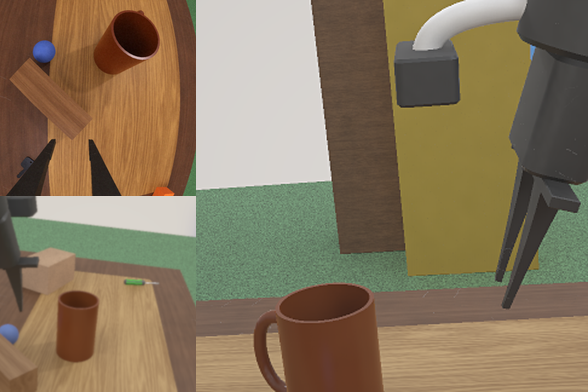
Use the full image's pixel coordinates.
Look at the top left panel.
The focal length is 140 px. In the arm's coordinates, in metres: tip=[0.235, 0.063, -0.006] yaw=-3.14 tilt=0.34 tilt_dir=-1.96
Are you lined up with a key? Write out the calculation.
Key: at (25, 166)
Where the gripper would land: (68, 123)
Offset right in the image ≈ -0.083 m
Offset up in the image ≈ -0.091 m
Image right, in the arm's axes = (cos(yaw), sin(yaw)) = (cos(-3.14), sin(-3.14)) = (-1.000, -0.002)
Image up, in the arm's axes = (-sin(yaw), cos(yaw)) = (0.002, -1.000)
Move = offset right × image right + offset up × image up = -0.083 × (-1.000, -0.002) + (-0.091) × (0.002, -1.000) = (0.083, 0.091) m
Goal = tip + move = (0.235, 0.063) + (0.083, 0.091) = (0.318, 0.154) m
Length of the move = √(0.083² + 0.091²) = 0.123 m
Lined up (within 0.02 m)? 0.123 ≥ 0.02, so no
